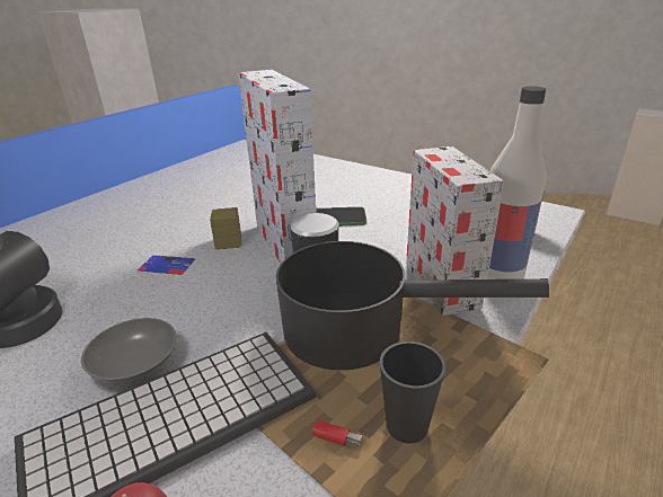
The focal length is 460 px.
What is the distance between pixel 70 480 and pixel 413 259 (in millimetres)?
540

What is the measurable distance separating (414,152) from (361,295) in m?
0.232

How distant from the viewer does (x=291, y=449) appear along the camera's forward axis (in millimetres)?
488

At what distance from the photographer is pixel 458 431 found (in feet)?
1.645

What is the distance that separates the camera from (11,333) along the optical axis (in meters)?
0.631

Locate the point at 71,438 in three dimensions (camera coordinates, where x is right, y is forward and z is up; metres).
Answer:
(-0.274, 0.487, -0.201)

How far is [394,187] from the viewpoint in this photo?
1.098 meters

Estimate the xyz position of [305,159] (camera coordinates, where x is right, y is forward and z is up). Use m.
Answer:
(-0.040, 0.704, 0.136)

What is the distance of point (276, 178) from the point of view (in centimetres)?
70.4

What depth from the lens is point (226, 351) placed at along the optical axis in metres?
0.597

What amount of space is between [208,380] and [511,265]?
462 mm

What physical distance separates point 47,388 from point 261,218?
44.4 centimetres

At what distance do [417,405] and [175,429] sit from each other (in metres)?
0.258

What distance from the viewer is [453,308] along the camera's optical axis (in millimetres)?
670

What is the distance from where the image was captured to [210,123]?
4.411 ft

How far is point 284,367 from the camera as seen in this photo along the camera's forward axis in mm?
568

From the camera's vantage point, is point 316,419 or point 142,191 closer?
point 316,419

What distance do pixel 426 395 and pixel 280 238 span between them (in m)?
0.405

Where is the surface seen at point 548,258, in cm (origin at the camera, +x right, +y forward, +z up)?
(37.9, 80.5, -1.8)
